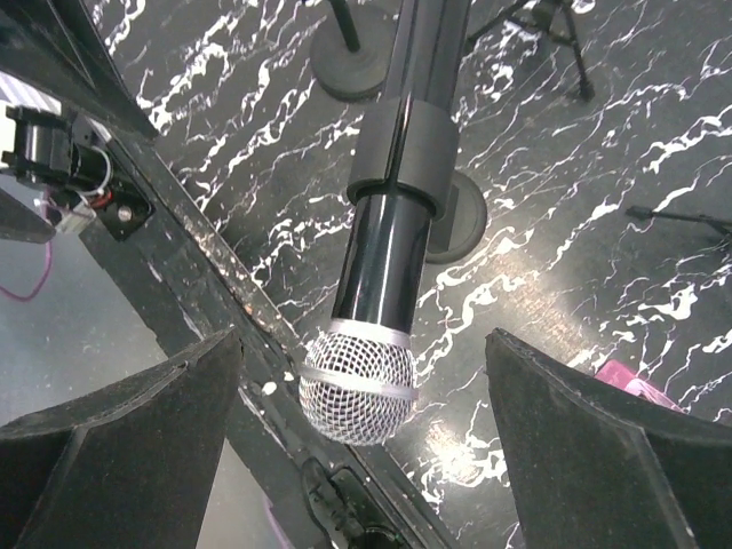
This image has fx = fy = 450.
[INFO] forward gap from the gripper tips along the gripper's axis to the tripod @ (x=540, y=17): 39 centimetres
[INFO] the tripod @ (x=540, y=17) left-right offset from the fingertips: 17 centimetres to the right
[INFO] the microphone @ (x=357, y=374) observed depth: 17 centimetres
